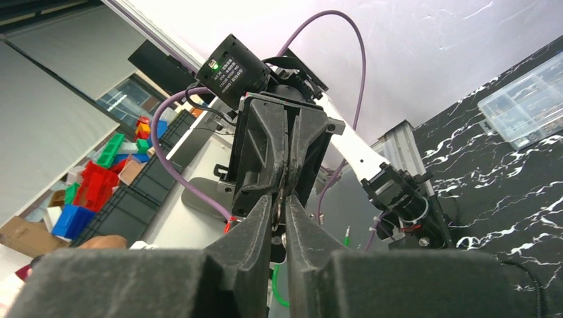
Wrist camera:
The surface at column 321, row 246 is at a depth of 8.0 centimetres.
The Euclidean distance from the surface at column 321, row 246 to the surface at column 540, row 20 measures 83.8 centimetres.
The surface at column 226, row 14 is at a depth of 69.1 centimetres.
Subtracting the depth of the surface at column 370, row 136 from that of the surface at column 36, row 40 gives 179.2 centimetres.
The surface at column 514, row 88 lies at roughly 55.4 centimetres from the camera.
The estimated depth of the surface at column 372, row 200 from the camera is 52.7 centimetres.
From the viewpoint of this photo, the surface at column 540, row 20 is 61.9 centimetres away.
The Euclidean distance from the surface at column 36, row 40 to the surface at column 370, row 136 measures 330.4 centimetres.
